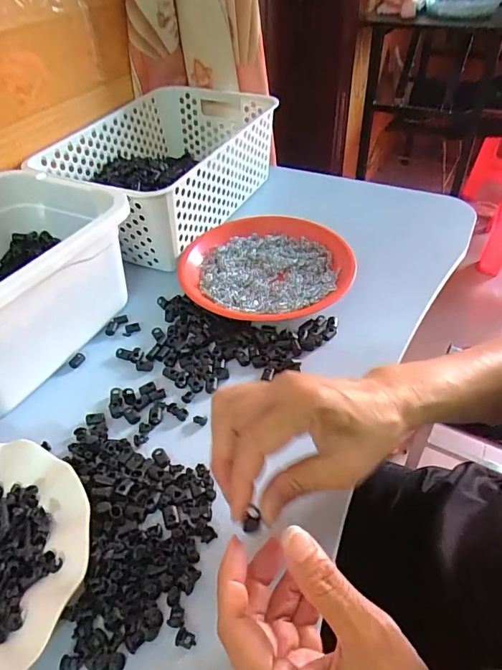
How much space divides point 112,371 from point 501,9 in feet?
5.002

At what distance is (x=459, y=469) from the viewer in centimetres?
54.6

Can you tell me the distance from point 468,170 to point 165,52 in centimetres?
143.7

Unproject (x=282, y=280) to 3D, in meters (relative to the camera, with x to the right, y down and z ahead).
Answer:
(0.036, -0.062, 0.524)

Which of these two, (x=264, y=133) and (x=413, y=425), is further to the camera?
(x=264, y=133)

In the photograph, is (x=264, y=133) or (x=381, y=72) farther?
(x=381, y=72)

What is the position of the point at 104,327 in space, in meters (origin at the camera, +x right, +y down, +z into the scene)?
(-0.154, -0.008, 0.485)

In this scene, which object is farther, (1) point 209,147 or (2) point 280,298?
(1) point 209,147

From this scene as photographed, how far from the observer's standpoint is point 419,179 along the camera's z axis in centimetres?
220.0

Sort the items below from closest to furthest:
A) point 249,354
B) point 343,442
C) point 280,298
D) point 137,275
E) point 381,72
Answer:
point 343,442 < point 249,354 < point 280,298 < point 137,275 < point 381,72

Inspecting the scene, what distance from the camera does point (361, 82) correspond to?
59.02 inches

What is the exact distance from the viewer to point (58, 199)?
0.495m

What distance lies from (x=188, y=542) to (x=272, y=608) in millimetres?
78

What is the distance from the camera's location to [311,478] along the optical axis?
271 millimetres

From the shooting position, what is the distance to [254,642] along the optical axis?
8.67 inches

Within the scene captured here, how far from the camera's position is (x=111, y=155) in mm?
640

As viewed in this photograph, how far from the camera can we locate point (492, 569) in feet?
1.186

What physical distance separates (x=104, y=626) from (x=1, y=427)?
195 mm

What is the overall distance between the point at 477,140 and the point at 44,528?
5.807 feet

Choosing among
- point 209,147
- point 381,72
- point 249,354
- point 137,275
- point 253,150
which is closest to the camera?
point 249,354

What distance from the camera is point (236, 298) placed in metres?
0.501

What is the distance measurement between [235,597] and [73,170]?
1.771 ft

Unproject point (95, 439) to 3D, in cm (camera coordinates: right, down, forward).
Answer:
(-12.7, 8.5, 37.4)
